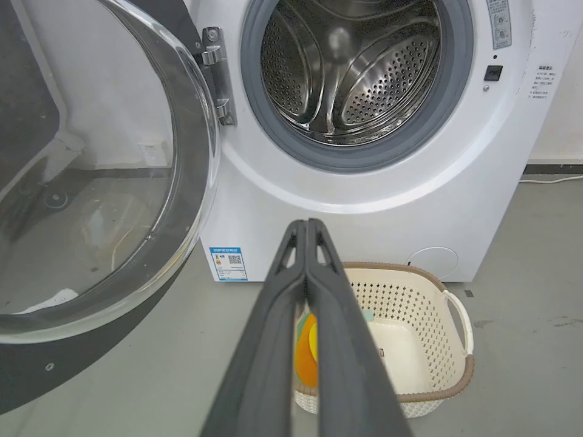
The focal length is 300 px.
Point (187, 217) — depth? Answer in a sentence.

I'd say 34.1 cm.

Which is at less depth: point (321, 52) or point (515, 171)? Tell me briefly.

Point (515, 171), it seems.

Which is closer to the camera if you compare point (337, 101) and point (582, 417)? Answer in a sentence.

That would be point (582, 417).

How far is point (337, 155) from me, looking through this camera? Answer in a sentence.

The camera is 53.1 cm from point (337, 155).

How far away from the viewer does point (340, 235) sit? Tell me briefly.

Somewhere near 59.7 cm.

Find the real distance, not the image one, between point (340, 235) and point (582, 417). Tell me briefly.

About 52.7 cm, straight-line.

